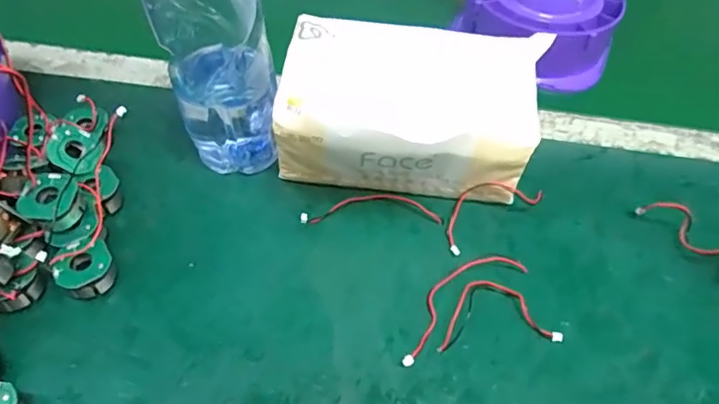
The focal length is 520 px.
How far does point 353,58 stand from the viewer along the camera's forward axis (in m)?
0.330

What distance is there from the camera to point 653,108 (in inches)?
40.50

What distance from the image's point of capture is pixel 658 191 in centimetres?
37.1

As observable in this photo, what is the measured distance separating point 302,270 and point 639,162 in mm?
255

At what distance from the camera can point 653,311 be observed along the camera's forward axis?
0.314 meters

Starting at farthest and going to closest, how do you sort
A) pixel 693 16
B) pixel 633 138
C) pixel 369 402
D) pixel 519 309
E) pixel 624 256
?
pixel 693 16
pixel 633 138
pixel 624 256
pixel 519 309
pixel 369 402

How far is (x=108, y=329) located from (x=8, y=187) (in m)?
0.106

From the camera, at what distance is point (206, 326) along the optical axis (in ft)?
0.978

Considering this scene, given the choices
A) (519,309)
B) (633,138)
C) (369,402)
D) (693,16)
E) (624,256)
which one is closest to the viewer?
(369,402)

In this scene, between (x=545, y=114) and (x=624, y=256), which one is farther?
(x=545, y=114)

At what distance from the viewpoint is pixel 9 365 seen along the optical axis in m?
0.277

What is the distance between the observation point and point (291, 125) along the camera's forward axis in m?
0.312

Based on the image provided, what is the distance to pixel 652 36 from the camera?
38.19 inches

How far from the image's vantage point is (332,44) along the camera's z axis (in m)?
0.331

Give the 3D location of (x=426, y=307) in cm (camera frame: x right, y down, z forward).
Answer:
(3.9, 6.2, 30.7)

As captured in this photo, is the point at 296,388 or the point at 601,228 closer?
the point at 296,388

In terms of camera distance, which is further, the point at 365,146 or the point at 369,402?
the point at 365,146

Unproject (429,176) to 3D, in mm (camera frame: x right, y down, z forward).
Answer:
(45, -17, 339)

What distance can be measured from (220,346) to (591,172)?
277 mm

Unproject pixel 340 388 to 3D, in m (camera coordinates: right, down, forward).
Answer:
(-0.010, 0.099, 0.277)

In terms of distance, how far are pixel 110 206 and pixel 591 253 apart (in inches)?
12.19

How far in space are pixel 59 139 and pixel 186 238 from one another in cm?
10.1

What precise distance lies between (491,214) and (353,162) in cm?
10.2
